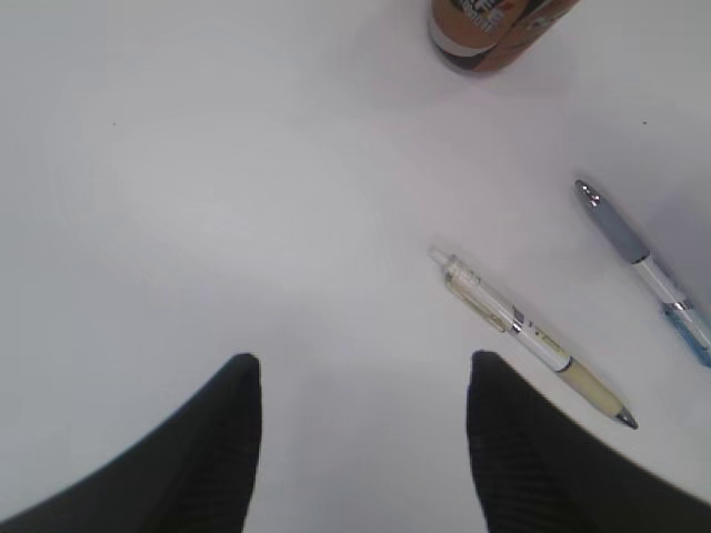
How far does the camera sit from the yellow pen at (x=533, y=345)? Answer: 0.291m
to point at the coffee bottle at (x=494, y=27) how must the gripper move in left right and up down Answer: Right: 0.059m and up: 0.077m
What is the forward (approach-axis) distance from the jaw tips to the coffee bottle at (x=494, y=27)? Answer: 0.167m
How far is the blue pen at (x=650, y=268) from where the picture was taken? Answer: 0.304m
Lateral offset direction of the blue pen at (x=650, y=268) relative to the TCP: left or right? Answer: Right
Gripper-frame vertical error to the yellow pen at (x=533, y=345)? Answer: Down: 0.080m
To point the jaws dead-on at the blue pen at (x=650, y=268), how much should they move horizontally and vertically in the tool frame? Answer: Right: 0.159m and down: 0.047m
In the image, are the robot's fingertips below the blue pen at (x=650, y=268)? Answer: Yes
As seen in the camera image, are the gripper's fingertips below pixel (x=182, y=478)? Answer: No
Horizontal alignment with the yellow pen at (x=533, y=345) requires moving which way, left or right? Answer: Right
